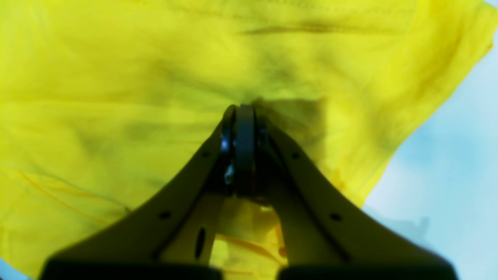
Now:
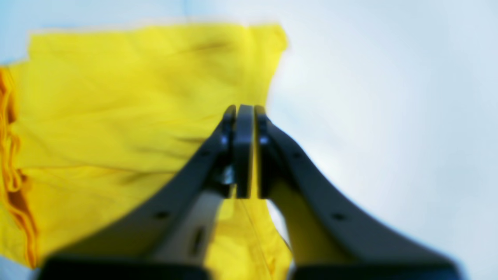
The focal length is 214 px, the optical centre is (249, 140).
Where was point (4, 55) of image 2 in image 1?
out of view
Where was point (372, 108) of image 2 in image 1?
[468, 157]
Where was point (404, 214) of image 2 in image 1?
out of view
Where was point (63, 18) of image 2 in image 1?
out of view
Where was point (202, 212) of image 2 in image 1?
on the gripper
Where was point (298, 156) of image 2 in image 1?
on the gripper
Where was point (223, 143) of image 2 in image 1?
on the gripper
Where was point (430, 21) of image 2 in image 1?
out of view
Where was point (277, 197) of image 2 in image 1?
on the gripper
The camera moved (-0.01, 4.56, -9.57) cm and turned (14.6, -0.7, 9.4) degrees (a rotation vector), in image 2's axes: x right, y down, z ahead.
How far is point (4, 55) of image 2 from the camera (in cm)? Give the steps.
In image 1: out of view, so can't triangulate
Depth by eye ~ 22.3 cm
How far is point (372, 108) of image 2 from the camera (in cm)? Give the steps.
In image 1: (468, 157)
Lens distortion: small
Without the rotation = (468, 157) rotated by (-14.6, 0.7, -9.4) degrees = (485, 176)
Shift in x = 485 - 372 = 113 px
Pixels from centre = 485 - 249 = 236 px
Depth = (focal length * move right - pixels from centre * move ahead) / shift = (214 * (-0.01) - 236 * (-9.57)) / 113 = (-2.14 - (-2258.52)) / 113 = 2256.38 / 113 = 20.0 cm
